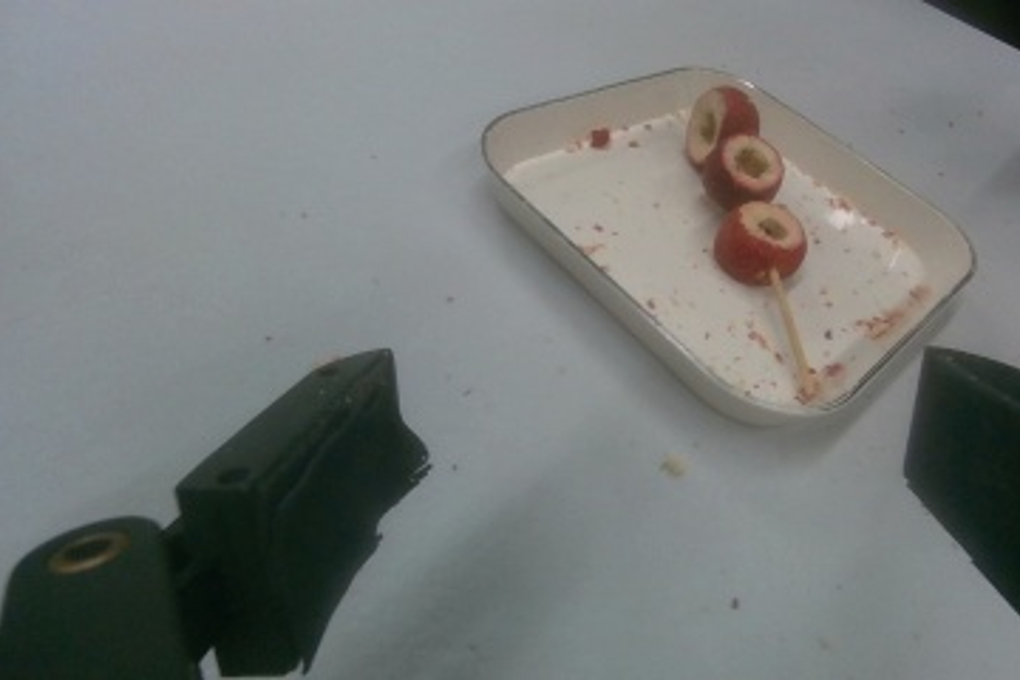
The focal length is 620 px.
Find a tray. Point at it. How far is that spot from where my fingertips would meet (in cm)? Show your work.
Where the fingertips would meet: at (647, 381), depth ≈ 11.4 cm
Tray: at (610, 205), depth ≈ 22.5 cm
Ahead = object depth − fingertip depth = 22.5 − 11.4 = 11.1 cm
Right of the fingertips ≈ -0.4 cm
Down from the fingertips ≈ -5.7 cm
Straight-line distance = √(ahead² + right² + down²) = √(11.1² + (-0.4)² + (-5.7)²) = 12.5 cm
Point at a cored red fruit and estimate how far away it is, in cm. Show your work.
Location: (760, 247)
Edge pixels: (715, 243), (806, 243)
Apparent size = 806 − 715 = 91 px
Actual size ≈ 3.0 cm
Distance from the camera = focal length × actual size / apparent size = 620 × 3.0 / 91 = 20.4 cm
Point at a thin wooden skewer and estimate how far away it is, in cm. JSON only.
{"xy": [808, 389], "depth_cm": 18.6}
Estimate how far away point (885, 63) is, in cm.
38.7
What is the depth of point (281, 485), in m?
0.060
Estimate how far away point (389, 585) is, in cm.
13.0
